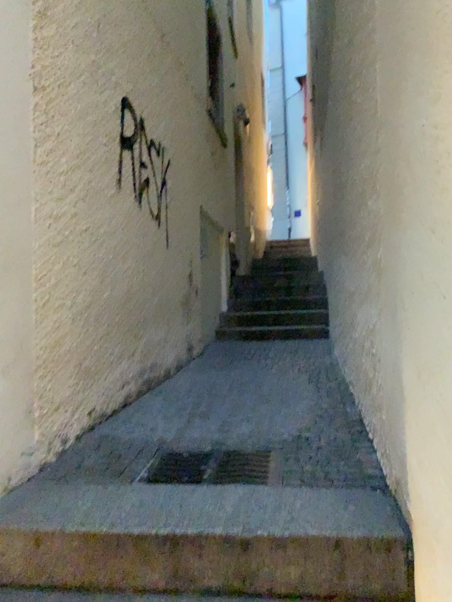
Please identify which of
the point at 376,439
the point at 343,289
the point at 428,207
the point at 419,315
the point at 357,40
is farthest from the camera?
the point at 343,289

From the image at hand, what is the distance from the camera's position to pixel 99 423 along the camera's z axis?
2.56 metres

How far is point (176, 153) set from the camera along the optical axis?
4348 mm

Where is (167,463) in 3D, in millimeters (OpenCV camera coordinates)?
(-236, 690, 2043)

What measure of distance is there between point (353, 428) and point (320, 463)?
1.56 ft

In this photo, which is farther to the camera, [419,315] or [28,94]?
[28,94]

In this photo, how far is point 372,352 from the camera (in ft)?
6.25

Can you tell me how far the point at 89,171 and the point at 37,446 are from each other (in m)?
1.33

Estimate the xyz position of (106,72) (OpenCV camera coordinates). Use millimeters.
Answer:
(-644, -1199, 2705)

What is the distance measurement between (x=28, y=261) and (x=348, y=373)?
2157 millimetres

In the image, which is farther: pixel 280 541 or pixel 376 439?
pixel 376 439

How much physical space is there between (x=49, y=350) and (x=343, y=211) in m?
2.14

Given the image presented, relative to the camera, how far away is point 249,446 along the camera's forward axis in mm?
2213

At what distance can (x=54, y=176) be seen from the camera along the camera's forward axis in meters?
2.13

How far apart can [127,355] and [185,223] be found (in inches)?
75.9

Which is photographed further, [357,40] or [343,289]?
[343,289]

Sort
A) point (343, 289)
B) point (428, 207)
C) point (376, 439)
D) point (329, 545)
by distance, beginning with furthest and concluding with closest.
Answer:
point (343, 289) → point (376, 439) → point (329, 545) → point (428, 207)

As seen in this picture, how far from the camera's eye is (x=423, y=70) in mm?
1005

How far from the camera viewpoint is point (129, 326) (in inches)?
121

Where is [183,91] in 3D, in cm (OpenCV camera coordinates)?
(-40, -194, 478)

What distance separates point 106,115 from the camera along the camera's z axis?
2.70 metres

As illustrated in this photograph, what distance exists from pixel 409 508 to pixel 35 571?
1033 millimetres

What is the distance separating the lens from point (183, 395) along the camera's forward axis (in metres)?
3.24
